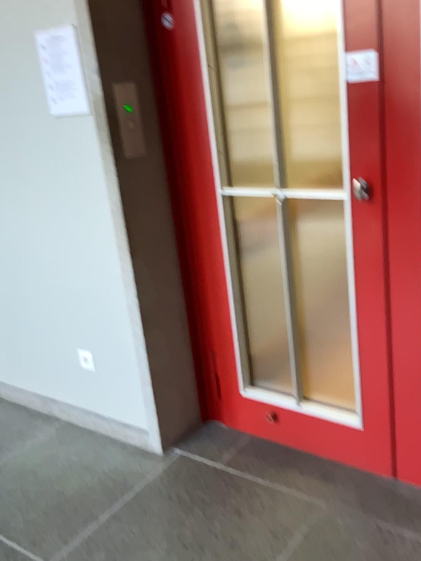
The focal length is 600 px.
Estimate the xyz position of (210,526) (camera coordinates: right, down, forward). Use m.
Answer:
(0.00, 0.86, 2.14)

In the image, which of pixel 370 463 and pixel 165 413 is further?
pixel 165 413

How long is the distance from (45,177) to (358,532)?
5.88ft

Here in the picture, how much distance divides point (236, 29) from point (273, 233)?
88 cm

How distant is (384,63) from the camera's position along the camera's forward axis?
1744 mm

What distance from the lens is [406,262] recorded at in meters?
1.89

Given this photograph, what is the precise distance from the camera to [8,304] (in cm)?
299

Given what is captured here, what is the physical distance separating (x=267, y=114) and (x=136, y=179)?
2.30 feet

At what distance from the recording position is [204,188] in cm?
229

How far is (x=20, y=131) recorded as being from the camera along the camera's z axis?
2.50 meters

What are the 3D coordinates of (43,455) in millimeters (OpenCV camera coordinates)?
(-731, 765, 2684)

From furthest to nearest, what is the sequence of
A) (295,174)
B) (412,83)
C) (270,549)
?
(295,174)
(270,549)
(412,83)

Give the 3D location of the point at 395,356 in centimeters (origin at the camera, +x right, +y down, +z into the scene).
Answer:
(63, 26, 204)

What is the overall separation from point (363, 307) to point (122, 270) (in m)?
0.93

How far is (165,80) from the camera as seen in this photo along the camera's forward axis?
2264 mm

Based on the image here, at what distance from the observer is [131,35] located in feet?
6.99

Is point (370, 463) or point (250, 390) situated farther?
point (250, 390)

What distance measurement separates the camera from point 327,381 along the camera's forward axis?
2.94 metres

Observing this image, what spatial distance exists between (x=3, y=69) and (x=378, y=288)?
5.61 feet

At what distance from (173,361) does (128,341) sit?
8.3 inches

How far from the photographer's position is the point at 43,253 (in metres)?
2.67

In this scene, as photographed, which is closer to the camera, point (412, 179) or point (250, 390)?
point (412, 179)

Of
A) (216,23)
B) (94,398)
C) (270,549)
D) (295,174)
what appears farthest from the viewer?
(94,398)
